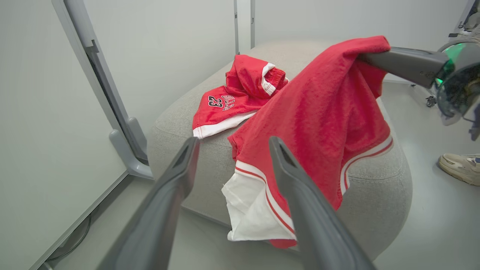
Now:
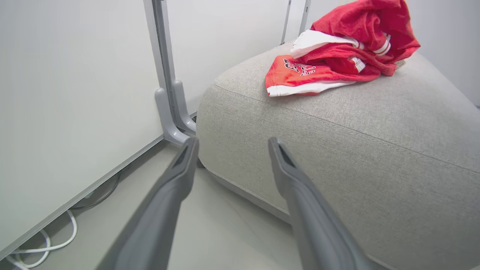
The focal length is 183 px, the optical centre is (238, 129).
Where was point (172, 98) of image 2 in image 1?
[129, 134]
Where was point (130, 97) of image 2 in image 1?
[84, 146]
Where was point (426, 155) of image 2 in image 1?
hidden
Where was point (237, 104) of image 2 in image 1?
[173, 144]
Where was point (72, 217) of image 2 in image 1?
[50, 268]
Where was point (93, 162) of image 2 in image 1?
[59, 214]
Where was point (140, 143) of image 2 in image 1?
[103, 185]
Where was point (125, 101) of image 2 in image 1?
[79, 151]
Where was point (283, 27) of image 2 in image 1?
[235, 39]
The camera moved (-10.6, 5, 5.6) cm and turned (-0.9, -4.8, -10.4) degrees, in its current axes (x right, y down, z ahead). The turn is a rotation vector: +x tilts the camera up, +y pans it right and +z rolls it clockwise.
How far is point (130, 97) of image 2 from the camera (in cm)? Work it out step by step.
Match in image 1: (84, 146)
Lens distortion: too large to triangulate
Depth ~ 48.3 cm
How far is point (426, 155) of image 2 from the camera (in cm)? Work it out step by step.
Match in image 1: hidden, so can't triangulate
Depth ~ 22.7 cm
